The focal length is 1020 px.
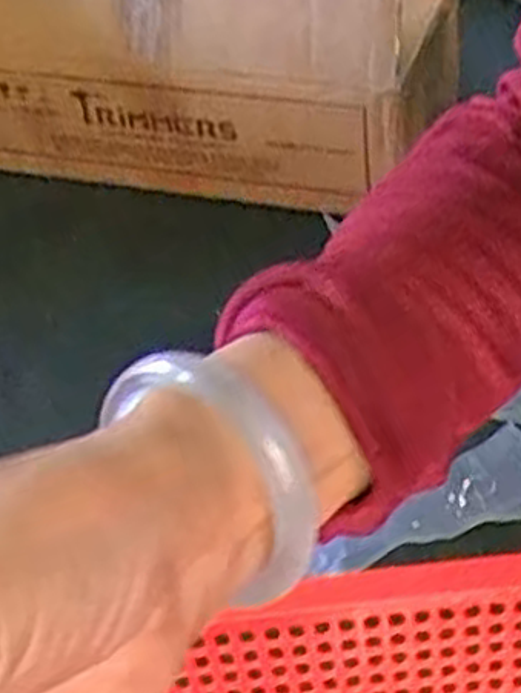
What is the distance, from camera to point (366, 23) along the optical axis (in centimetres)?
75.0

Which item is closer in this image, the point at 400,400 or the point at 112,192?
the point at 400,400

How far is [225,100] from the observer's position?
82.3cm

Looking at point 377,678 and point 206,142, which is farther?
point 206,142

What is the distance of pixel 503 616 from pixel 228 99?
528 mm

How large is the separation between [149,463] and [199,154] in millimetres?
684

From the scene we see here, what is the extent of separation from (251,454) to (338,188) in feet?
2.029

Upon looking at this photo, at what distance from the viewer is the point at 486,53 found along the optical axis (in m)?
1.110

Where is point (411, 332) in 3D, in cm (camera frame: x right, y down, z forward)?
(4.0, -0.4, 27.2)

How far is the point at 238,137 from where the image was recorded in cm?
84.7

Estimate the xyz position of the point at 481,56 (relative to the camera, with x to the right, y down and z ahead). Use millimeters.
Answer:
(242, -318, 1111)

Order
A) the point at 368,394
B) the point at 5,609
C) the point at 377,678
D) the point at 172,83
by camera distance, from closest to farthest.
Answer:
the point at 5,609, the point at 368,394, the point at 377,678, the point at 172,83

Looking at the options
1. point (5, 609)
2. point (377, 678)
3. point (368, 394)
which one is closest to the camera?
point (5, 609)

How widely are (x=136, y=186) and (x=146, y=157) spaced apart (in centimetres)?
3.6

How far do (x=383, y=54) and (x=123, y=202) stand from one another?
0.277 metres

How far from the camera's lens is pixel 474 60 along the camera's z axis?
1.101 metres

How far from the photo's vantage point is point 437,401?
281mm

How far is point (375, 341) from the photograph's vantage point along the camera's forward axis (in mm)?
262

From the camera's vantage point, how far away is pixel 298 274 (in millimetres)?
269

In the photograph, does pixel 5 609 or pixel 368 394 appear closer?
pixel 5 609

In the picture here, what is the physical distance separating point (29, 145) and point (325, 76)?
301mm

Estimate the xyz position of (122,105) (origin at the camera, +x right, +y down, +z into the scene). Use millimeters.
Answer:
(-116, -204, 874)

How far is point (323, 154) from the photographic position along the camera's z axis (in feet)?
2.674
